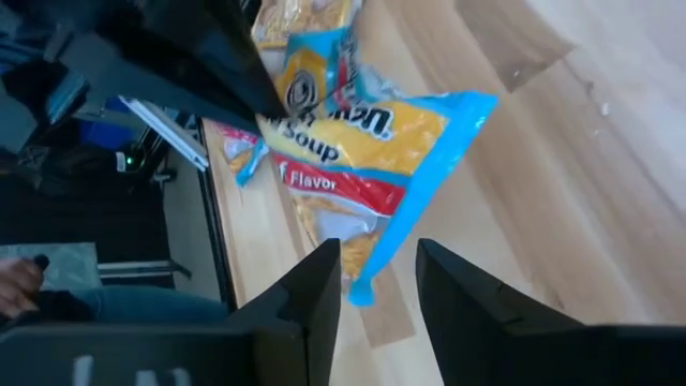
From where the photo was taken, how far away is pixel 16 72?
144 mm

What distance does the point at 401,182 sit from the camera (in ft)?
0.501

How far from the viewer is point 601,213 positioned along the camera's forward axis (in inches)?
7.09

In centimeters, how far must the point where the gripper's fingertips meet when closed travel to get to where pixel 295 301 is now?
4.8

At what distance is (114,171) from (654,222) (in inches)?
29.21

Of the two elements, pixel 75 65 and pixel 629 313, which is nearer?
pixel 75 65

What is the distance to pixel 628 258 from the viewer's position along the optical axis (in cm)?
17.1

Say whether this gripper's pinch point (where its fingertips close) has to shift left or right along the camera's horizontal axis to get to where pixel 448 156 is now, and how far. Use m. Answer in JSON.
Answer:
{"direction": "right", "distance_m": 0.033}

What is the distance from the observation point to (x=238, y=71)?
0.488ft

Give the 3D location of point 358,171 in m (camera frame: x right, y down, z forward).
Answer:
(0.006, -0.011, 0.152)

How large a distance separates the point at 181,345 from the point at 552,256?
210 millimetres

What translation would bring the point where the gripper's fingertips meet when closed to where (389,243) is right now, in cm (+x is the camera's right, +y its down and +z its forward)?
(1.1, 0.6, 6.2)

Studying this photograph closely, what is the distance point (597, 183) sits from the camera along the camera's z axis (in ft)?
0.599

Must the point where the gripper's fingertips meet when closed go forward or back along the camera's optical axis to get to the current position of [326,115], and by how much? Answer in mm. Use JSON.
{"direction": "forward", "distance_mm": 51}

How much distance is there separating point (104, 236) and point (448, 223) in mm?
2493

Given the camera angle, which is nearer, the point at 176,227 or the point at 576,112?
the point at 576,112

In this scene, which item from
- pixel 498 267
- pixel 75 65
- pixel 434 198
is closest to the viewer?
pixel 75 65

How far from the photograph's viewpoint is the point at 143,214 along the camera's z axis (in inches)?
93.91

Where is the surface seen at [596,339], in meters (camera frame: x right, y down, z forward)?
(0.028, 0.016, 0.038)

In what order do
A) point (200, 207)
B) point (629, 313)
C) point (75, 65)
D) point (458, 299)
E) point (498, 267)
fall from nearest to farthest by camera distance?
point (458, 299)
point (75, 65)
point (629, 313)
point (498, 267)
point (200, 207)

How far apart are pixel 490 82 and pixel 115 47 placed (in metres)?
0.209

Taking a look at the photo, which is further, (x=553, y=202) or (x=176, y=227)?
(x=176, y=227)

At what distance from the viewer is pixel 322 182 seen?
16.2cm

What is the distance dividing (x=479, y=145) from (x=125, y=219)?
2.600 m

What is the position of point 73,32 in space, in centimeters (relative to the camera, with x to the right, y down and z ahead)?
(-10.5, -6.2, 13.1)

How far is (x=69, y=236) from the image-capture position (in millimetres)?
2022

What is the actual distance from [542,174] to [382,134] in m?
0.117
